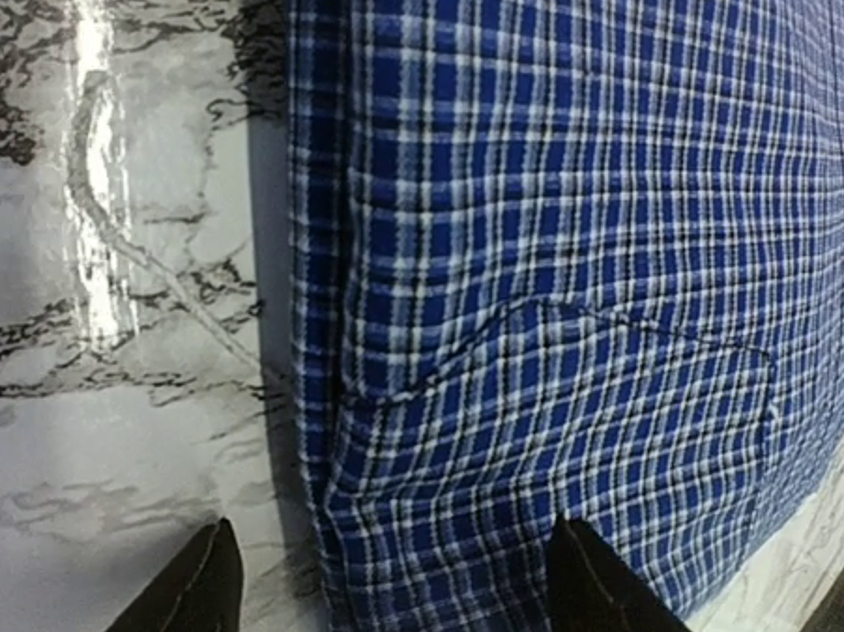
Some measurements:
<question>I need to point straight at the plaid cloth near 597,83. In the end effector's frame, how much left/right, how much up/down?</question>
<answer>Right 3.0 cm, then up 6.9 cm</answer>
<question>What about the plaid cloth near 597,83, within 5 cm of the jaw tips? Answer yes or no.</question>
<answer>No</answer>
